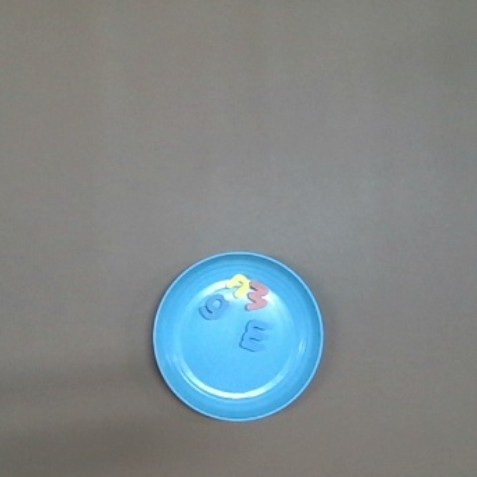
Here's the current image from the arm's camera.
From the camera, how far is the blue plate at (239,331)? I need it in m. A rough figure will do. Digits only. 0.64
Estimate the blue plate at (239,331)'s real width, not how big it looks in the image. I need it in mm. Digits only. 196
